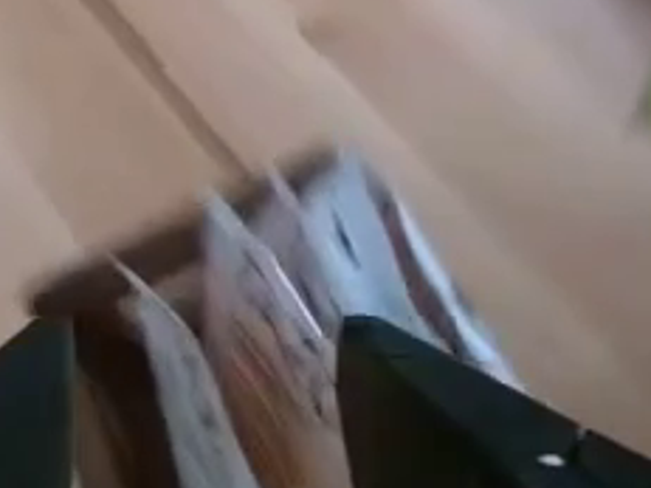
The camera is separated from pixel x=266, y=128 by 26 cm.
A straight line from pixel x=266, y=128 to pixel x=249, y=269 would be 11 cm long.
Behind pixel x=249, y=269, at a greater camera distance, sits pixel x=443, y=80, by 11 cm.
